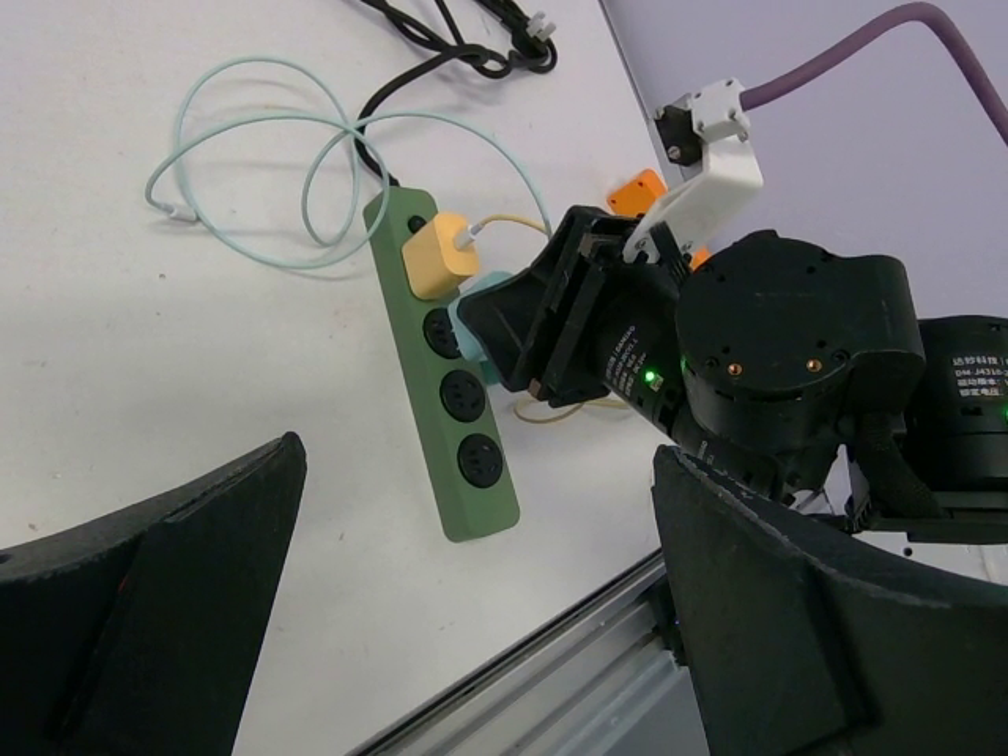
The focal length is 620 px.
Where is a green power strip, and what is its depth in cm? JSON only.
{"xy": [460, 440], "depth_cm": 40.6}
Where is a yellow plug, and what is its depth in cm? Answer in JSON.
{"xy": [438, 266], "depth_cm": 38.8}
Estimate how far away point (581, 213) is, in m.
0.276
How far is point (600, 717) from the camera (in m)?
0.448
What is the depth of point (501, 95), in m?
0.591
